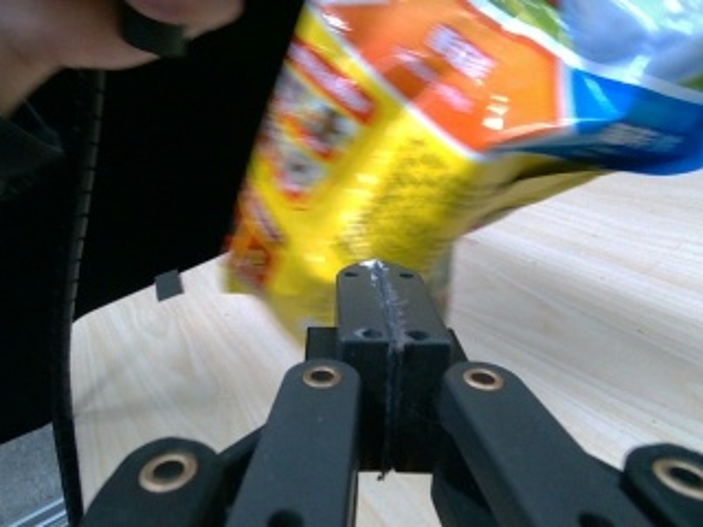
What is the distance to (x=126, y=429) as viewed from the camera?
0.845 feet

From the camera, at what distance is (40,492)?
107.2 centimetres

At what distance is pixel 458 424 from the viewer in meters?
0.07

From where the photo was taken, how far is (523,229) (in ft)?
1.19

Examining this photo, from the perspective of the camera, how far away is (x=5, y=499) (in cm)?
107.5

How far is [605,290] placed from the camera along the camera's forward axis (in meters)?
0.28

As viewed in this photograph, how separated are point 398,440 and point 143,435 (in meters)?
0.22

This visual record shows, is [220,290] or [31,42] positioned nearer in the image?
[31,42]

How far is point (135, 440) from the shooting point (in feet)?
0.81

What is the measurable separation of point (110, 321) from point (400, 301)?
340 millimetres

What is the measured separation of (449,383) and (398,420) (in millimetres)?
14

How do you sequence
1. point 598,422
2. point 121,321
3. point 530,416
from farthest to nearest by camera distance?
point 121,321
point 598,422
point 530,416

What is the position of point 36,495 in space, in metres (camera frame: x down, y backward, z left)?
(0.545, -1.070, 0.740)

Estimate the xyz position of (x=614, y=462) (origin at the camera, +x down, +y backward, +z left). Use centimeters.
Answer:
(7.7, -19.0, -10.2)

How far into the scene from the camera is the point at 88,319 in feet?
1.23

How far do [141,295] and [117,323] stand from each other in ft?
0.13

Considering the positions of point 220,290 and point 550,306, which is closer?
point 550,306
